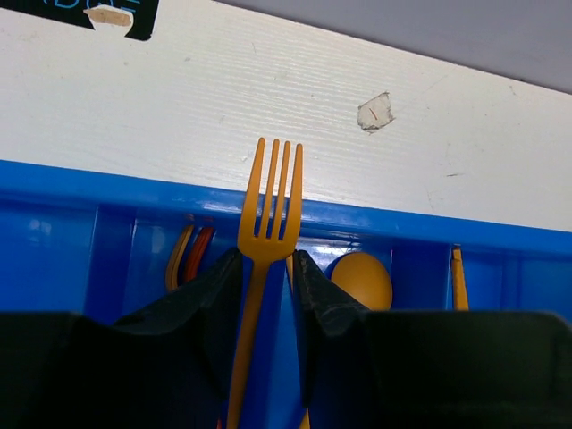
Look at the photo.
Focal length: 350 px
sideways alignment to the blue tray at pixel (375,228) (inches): 1.7 to the right
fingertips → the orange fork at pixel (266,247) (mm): 18
